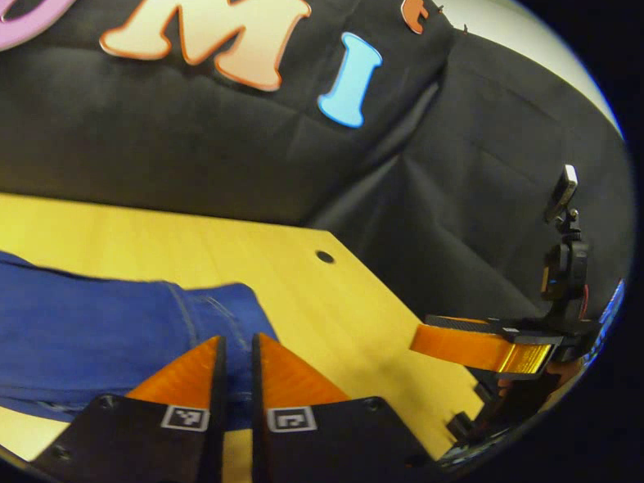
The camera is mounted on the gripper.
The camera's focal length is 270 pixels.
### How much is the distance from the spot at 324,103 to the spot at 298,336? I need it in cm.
The straight-line distance between the spot at 324,103 and the spot at 298,336 is 51.0 centimetres.

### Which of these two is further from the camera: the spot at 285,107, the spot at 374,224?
Of the two, the spot at 285,107 and the spot at 374,224, the farther is the spot at 374,224.

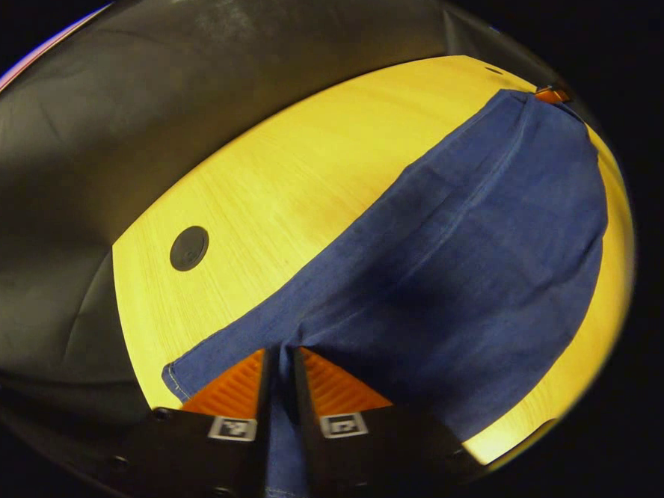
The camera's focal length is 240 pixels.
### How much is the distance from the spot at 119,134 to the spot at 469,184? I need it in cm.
The straight-line distance between the spot at 119,134 and the spot at 469,184 is 31.9 centimetres.

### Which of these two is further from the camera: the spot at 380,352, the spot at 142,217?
Of the two, the spot at 380,352 and the spot at 142,217, the farther is the spot at 142,217.

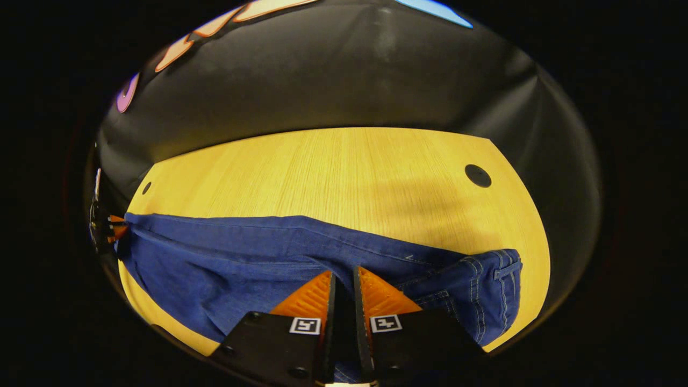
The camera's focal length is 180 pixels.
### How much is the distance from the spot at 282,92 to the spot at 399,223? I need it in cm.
The straight-line distance between the spot at 282,92 and the spot at 399,223 is 30.1 centimetres.

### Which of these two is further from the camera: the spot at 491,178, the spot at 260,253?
Of the two, the spot at 491,178 and the spot at 260,253, the farther is the spot at 491,178.

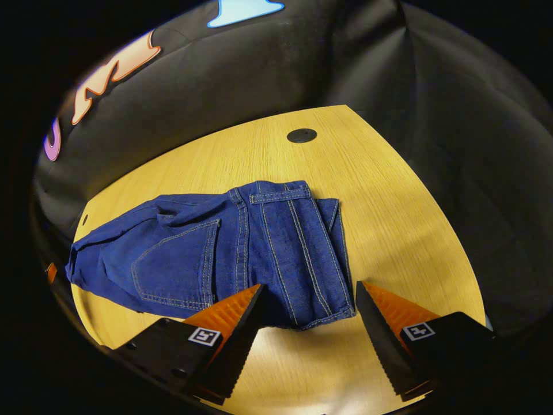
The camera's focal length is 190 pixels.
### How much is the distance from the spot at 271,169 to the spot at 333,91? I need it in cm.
The straight-line distance between the spot at 271,169 and the spot at 333,91 is 32.3 centimetres.

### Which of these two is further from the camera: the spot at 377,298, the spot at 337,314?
Of the two, the spot at 377,298 and the spot at 337,314, the farther is the spot at 337,314.

